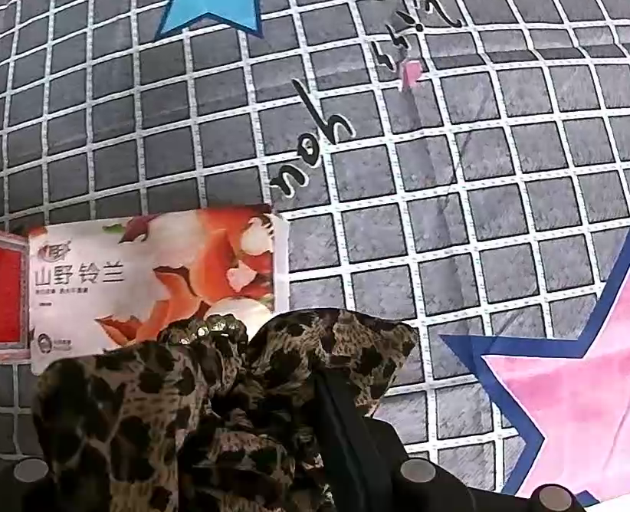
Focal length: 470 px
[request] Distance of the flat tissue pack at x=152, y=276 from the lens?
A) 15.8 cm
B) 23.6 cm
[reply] B
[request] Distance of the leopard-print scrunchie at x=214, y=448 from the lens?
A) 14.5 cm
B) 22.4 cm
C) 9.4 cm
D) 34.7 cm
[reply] C
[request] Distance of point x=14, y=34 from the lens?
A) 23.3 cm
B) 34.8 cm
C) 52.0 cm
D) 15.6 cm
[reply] B
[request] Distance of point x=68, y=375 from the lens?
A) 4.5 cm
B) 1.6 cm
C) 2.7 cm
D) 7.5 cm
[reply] D
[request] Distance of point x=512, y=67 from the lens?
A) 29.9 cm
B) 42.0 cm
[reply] A
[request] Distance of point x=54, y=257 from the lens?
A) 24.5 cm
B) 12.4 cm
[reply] A
